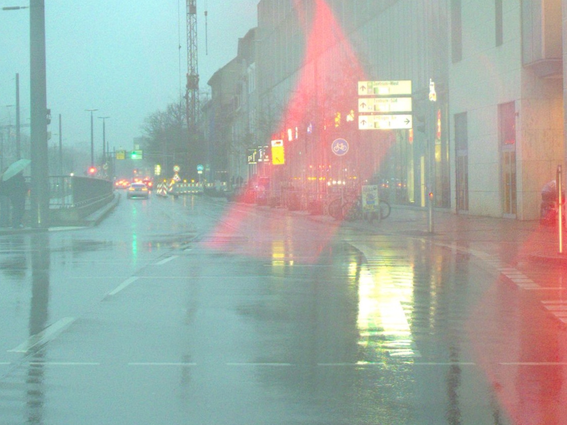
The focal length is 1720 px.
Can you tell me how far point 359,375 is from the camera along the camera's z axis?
56811 mm

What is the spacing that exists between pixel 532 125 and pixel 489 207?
24.0ft

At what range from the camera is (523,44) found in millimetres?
52864

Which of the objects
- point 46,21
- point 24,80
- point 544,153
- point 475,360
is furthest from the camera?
point 475,360

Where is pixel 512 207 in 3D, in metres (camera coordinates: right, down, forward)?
(7.23, -0.14, 54.58)

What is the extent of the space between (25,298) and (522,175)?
22093 millimetres

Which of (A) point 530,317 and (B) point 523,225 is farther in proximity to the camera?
(B) point 523,225

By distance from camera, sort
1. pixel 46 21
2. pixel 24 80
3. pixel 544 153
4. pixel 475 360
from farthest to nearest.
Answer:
pixel 475 360, pixel 544 153, pixel 46 21, pixel 24 80

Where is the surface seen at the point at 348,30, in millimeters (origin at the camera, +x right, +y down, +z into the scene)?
(2148, -5972, 56711)

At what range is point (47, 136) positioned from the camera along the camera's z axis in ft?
149

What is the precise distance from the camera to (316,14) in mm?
56673

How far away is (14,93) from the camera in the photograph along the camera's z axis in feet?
130

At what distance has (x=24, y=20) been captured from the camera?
3951cm

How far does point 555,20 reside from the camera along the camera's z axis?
159ft

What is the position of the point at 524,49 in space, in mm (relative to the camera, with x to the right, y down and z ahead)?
(7347, -4947, 52784)

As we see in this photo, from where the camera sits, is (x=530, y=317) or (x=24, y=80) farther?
(x=530, y=317)

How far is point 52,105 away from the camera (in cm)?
4552

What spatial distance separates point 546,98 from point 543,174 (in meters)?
2.24

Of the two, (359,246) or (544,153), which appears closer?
(544,153)

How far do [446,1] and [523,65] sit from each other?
16.1 feet

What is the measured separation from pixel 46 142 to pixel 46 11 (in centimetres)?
344

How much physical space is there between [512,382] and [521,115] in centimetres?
865

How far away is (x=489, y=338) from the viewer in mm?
56831
